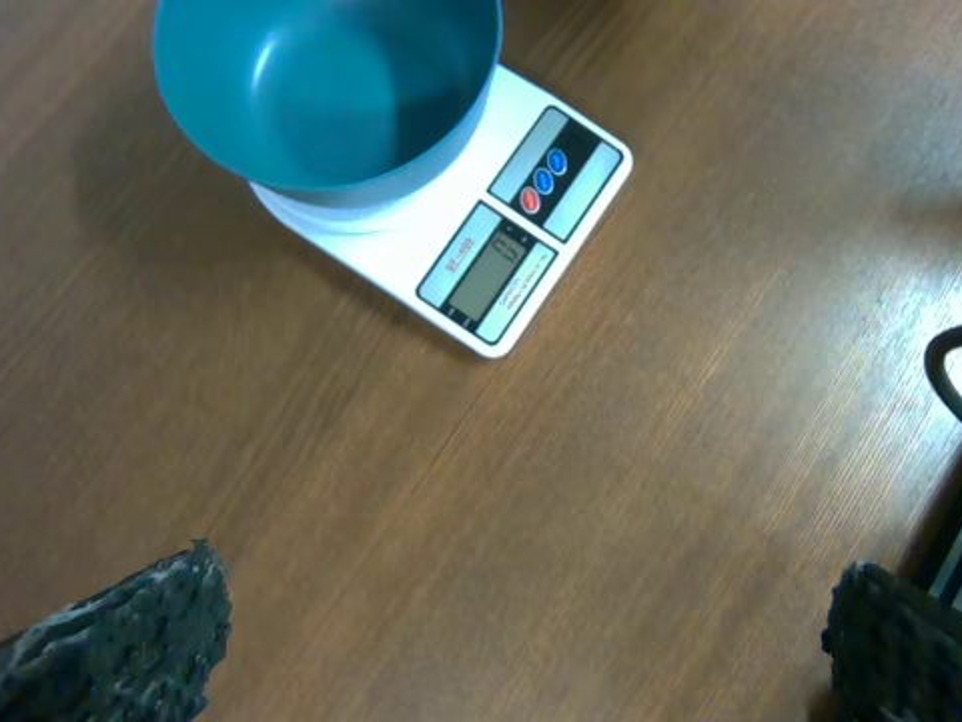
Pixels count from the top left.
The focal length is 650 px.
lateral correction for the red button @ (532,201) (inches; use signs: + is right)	-0.2
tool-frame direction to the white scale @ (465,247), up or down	down
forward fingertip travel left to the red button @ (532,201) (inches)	12.4
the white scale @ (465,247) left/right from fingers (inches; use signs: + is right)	-1.7
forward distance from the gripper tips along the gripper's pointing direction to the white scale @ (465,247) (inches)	11.6
